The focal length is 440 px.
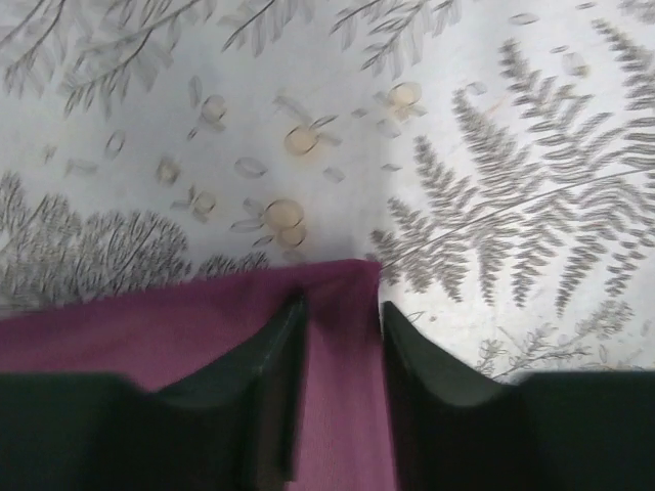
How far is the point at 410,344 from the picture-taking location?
10.0 cm

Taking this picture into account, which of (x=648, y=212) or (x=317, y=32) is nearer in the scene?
(x=317, y=32)

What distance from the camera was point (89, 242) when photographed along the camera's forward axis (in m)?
0.140

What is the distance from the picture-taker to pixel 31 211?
134 millimetres

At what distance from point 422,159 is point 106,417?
0.401 ft

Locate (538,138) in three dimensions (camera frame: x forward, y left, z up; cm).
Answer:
(14.0, -6.9, 3.5)

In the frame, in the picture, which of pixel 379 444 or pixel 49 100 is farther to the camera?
pixel 379 444

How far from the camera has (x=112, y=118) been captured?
127 millimetres

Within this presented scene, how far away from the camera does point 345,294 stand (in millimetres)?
151

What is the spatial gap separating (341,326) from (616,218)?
0.349 ft

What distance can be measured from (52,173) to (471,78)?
4.99 inches

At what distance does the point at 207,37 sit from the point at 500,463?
0.123m

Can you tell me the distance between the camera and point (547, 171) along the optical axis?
0.144 meters

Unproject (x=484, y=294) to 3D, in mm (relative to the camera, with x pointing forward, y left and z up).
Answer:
(159, -58, -18)

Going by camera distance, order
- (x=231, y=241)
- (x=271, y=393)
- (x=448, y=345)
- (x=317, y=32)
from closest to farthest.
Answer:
(x=271, y=393) < (x=317, y=32) < (x=231, y=241) < (x=448, y=345)

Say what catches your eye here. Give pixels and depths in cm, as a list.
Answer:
- napkin (117, 327): 14.8 cm

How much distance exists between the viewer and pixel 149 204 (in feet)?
0.449

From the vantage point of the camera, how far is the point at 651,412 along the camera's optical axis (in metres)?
0.031
